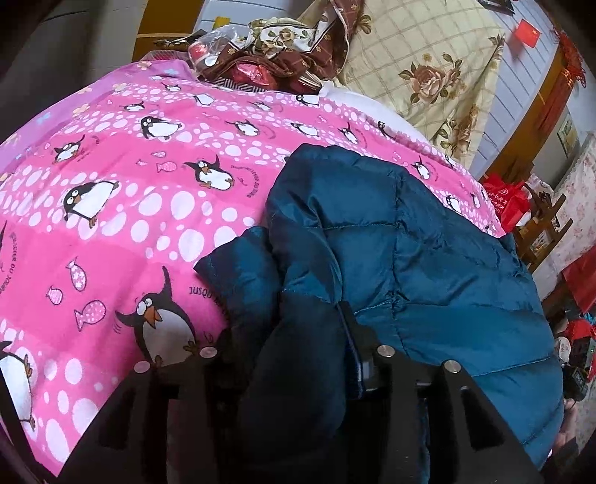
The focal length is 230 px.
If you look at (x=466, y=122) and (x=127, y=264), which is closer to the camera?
(x=127, y=264)

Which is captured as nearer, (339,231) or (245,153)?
(339,231)

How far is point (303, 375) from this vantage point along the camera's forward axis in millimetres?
69

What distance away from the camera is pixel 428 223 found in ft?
0.522

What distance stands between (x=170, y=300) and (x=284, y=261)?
6.8 cm

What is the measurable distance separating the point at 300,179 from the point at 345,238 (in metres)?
0.052

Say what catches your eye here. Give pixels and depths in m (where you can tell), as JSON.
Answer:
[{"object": "pink penguin-print bedspread", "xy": [130, 209], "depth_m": 0.126}, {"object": "dark teal padded jacket", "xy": [410, 253], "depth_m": 0.150}, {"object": "floral beige quilt", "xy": [428, 67]}, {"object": "red bag", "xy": [510, 201]}]

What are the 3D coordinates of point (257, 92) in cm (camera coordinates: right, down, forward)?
(-12.3, -48.5, 57.6)

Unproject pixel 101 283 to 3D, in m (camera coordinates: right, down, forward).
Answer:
(-0.109, 0.018, 0.091)

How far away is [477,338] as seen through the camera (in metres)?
0.125

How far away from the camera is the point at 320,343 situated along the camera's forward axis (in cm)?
8.4

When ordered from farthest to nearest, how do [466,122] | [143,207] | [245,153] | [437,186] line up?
1. [466,122]
2. [437,186]
3. [245,153]
4. [143,207]

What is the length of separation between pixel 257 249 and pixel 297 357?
7.4cm

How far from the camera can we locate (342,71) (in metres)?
0.673

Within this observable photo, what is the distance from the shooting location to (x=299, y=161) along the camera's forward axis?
0.542 feet

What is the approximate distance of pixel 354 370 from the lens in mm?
70

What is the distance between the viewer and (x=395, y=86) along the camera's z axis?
2.274 feet

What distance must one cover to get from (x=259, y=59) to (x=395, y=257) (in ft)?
2.480
